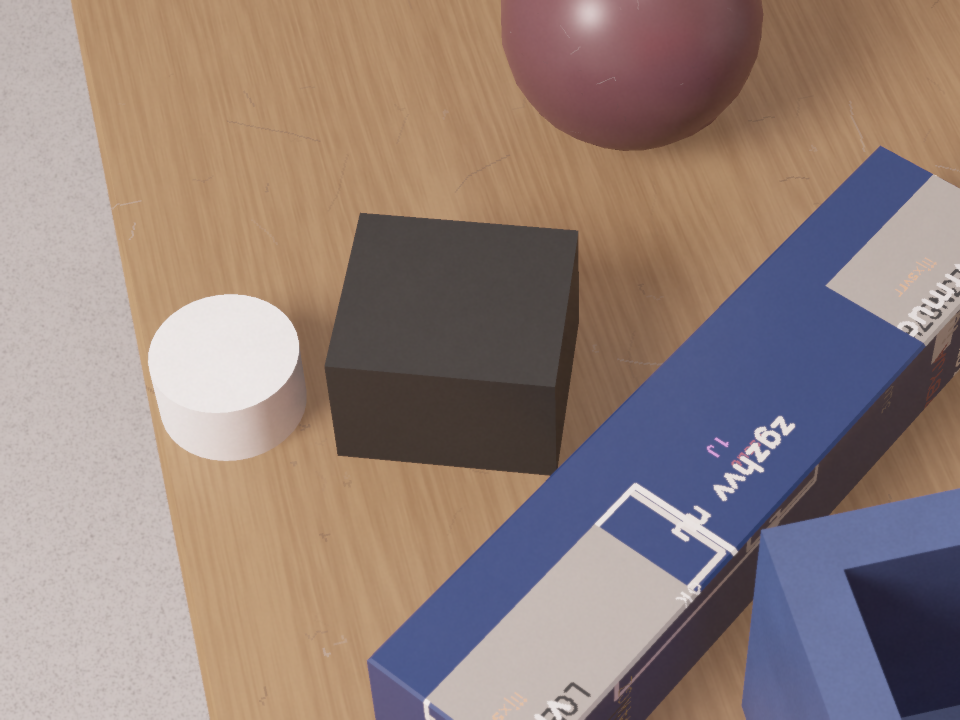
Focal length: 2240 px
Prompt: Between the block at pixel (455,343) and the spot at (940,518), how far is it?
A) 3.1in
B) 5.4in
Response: B

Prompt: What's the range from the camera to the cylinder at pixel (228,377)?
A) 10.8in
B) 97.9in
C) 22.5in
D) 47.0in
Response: C

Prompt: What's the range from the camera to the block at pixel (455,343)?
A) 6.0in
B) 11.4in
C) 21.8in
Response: C

